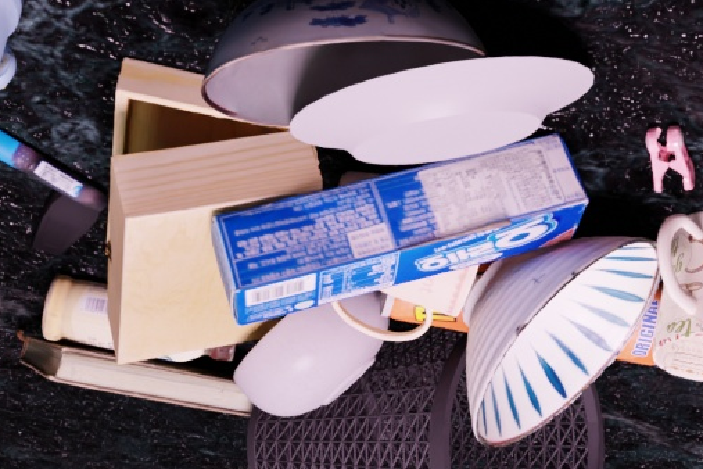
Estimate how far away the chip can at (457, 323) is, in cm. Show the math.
Edges: (388, 318), (657, 318)
Actual size parallel to the image plane ≈ 20.0 cm
Size in pixels = 657 − 388 = 269 px
Focal length ≈ 1270 px
Depth = focal length × actual size / size in pixels = 1270 × 20.0 / 269 = 94.4 cm
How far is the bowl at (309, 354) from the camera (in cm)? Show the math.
Edges: (254, 406), (380, 295)
Actual size parallel to the image plane ≈ 13.0 cm
Size in pixels = √((380 − 254)² + (406 − 295)²) = 168 px
Depth = focal length × actual size / size in pixels = 1270 × 13.0 / 168 = 98.3 cm
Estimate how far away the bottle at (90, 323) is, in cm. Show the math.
Edges: (42, 312), (234, 346)
Actual size parallel to the image plane ≈ 16.7 cm
Size in pixels = √((234 − 42)² + (346 − 312)²) = 195 px
Depth = focal length × actual size / size in pixels = 1270 × 16.7 / 195 = 108.8 cm
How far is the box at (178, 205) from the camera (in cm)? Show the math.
Edges: (140, 60), (140, 361)
Actual size parallel to the image plane ≈ 20.8 cm
Size in pixels = 361 − 60 = 301 px
Depth = focal length × actual size / size in pixels = 1270 × 20.8 / 301 = 87.8 cm
